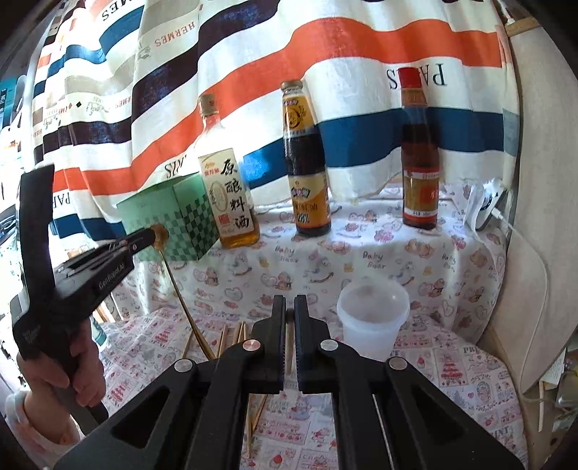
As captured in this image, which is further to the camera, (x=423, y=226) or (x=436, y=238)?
(x=423, y=226)

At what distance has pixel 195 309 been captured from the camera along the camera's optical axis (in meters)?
0.46

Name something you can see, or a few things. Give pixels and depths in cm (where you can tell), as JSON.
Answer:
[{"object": "single chopstick", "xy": [289, 344]}, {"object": "translucent plastic cup", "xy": [372, 318]}, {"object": "worktop", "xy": [452, 365], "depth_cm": 23.0}, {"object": "gold spoon", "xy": [195, 328]}]

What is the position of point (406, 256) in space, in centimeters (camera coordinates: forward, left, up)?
(29.8, -17.5, -1.9)

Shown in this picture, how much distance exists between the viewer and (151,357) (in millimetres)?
329

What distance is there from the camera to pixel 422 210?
11.66 inches

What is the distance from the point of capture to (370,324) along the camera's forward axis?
233 mm

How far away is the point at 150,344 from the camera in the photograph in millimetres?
363

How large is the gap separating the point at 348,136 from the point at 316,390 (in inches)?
10.27

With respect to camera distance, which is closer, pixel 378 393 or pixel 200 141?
pixel 378 393

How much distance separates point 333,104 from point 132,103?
0.37 metres

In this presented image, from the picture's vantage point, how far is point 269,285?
0.37 metres

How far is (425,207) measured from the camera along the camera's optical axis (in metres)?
0.29

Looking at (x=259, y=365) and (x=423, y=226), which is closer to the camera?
(x=259, y=365)

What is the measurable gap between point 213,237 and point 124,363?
0.33 m

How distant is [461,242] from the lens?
0.869 feet

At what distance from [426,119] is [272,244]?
31.3 cm

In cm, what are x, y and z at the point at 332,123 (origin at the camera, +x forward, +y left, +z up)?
(24.0, -5.3, 14.9)
